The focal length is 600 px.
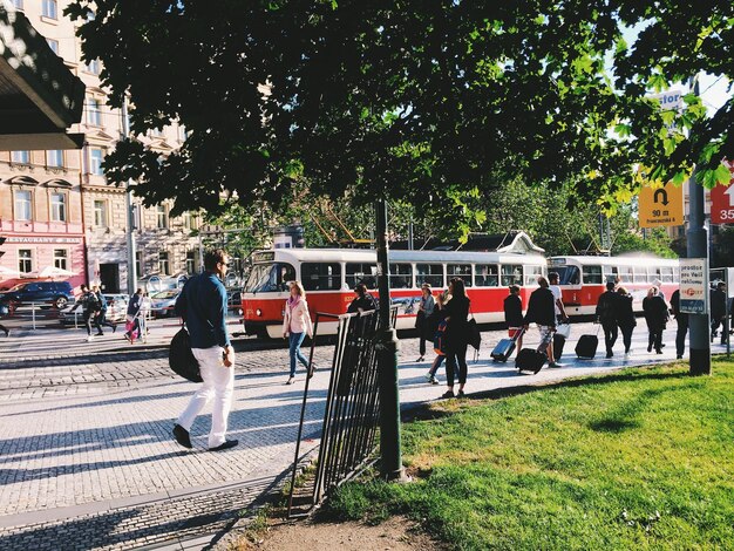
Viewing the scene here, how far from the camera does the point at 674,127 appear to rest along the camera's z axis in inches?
220

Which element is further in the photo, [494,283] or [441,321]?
[494,283]

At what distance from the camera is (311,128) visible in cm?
458

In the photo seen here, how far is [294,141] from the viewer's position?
15.1ft

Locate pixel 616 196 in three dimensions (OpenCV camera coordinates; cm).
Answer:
(248, -79, 601)

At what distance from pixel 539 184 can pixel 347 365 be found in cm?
236

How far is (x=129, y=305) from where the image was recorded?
61.9 feet

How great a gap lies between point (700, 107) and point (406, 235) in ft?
132

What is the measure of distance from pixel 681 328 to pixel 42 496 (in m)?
12.7

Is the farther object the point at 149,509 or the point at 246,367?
the point at 246,367

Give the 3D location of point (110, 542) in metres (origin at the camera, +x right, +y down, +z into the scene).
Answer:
(-1.75, 1.82, 4.12)

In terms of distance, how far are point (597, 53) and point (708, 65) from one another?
91 cm

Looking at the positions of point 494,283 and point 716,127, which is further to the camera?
point 494,283

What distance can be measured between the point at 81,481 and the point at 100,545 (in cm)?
159

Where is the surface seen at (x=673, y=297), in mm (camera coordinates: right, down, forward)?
(7464, 528, 14703)

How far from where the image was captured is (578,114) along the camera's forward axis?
5.01 metres

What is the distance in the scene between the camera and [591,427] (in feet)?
22.6

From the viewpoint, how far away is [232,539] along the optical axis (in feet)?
13.2

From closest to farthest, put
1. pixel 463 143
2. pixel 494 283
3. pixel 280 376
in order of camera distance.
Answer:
pixel 463 143
pixel 280 376
pixel 494 283

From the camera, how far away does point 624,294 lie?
549 inches

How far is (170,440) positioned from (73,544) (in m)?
2.77

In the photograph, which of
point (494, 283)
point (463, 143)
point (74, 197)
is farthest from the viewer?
point (74, 197)

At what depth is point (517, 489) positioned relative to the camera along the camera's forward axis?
4.77 metres
